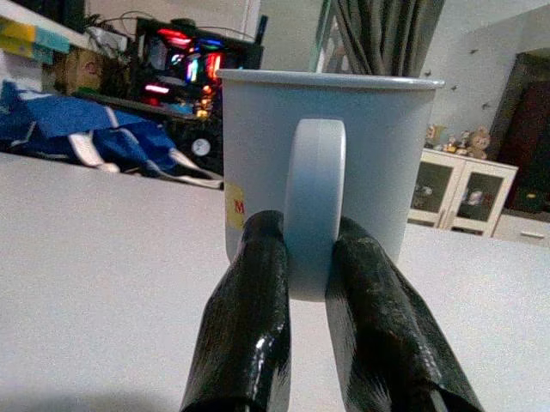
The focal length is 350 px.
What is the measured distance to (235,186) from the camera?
0.441ft

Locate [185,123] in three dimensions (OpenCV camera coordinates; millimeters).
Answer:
(-263, -229, 999)

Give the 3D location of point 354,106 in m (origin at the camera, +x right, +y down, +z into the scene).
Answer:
(0.022, -0.028, 0.101)

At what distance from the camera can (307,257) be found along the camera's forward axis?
0.083 m

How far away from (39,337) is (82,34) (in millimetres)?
1143

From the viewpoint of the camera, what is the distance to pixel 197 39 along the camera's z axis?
1170 mm

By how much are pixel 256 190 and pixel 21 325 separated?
0.215m

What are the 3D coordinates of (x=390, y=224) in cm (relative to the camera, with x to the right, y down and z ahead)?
(4.2, 0.8, 12.8)

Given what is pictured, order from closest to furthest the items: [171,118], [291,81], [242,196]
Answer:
[291,81] < [242,196] < [171,118]

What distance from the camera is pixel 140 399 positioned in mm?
196

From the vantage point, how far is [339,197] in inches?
3.24

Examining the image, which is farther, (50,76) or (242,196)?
(50,76)

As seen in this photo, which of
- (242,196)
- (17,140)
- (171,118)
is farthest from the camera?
(171,118)

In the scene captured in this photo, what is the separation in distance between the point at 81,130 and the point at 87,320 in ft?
2.117

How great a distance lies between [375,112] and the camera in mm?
103

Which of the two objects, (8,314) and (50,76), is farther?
(50,76)

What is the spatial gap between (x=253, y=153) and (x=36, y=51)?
0.992 meters

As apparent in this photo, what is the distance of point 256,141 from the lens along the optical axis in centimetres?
11.6

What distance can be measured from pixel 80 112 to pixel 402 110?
2.772 ft

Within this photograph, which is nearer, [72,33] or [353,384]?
[353,384]

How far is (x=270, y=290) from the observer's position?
6.4cm

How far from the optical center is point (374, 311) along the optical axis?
0.061m
